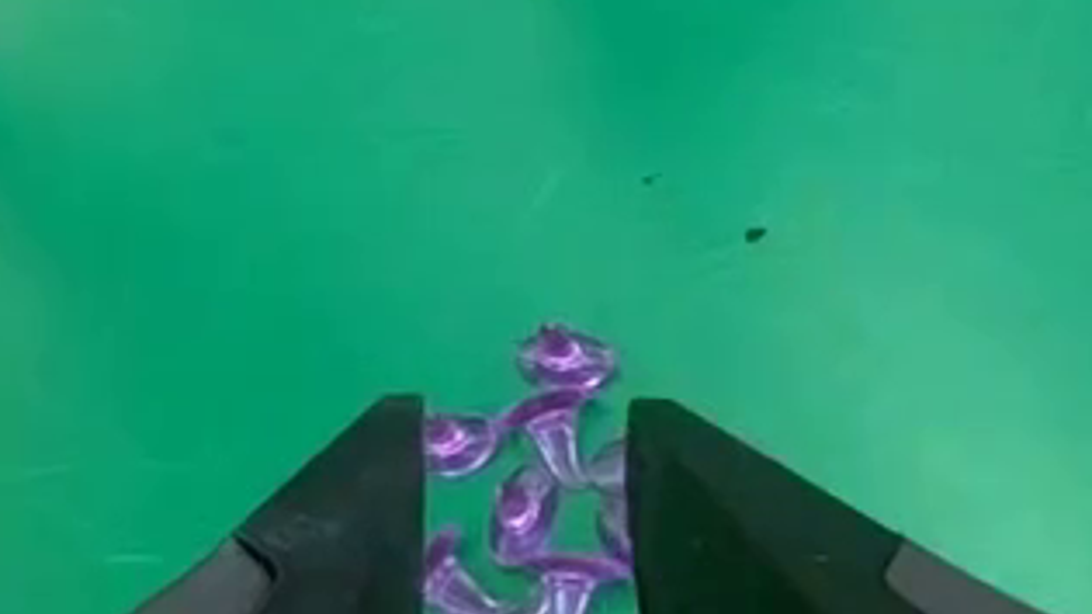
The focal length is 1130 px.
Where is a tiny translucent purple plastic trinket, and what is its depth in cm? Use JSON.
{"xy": [563, 355], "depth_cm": 27.0}
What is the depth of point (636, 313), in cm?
27.2
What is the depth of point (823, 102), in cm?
28.4
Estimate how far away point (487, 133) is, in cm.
31.2
